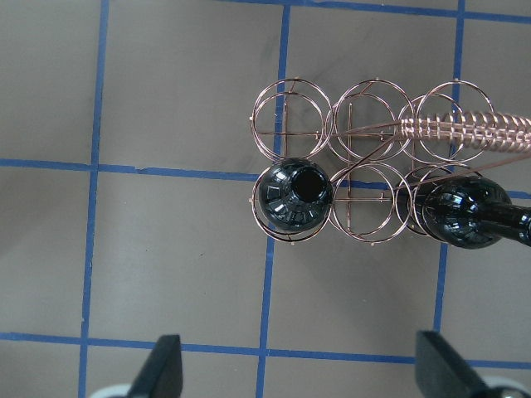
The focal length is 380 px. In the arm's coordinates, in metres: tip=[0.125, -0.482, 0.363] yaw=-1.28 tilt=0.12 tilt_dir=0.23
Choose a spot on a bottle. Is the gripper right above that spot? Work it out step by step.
Bottle: at (295, 186)
Spot straight below the gripper: (275, 247)
Error right in the picture ≈ 0.009 m
Error up in the picture ≈ 0.069 m
Picture right, in the arm's axes = (cos(yaw), sin(yaw)) = (cos(-1.28), sin(-1.28)) = (0.287, -0.958)
Picture up, in the arm's axes = (-sin(yaw), cos(yaw)) = (0.958, 0.287)
Move = error right × picture right + error up × picture up = 0.009 × (0.287, -0.958) + 0.069 × (0.958, 0.287) = (0.069, 0.011) m
Target = tip + move = (0.125, -0.482) + (0.069, 0.011) = (0.194, -0.471) m
Distance to move = √(0.069² + 0.011²) = 0.070 m
Lined up (within 0.02 m)? 0.070 ≥ 0.02, so no
